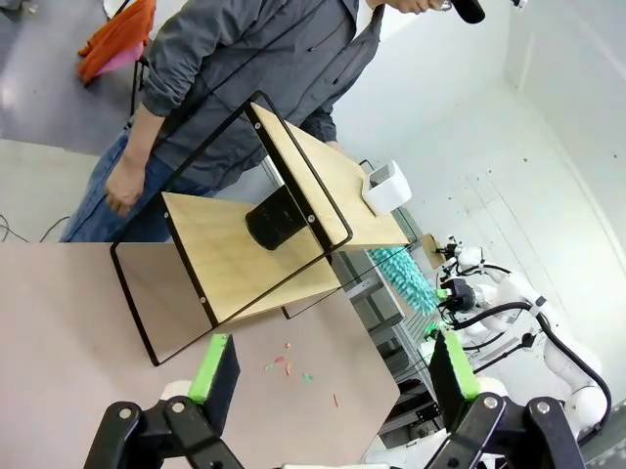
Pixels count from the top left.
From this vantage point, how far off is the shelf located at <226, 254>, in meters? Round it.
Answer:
0.5 m
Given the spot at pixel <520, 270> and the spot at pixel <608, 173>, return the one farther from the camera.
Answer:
the spot at pixel <520, 270>
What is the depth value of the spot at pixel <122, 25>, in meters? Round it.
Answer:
1.8 m
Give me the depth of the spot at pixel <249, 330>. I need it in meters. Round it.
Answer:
0.7 m
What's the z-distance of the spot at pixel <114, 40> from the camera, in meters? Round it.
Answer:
1.9 m
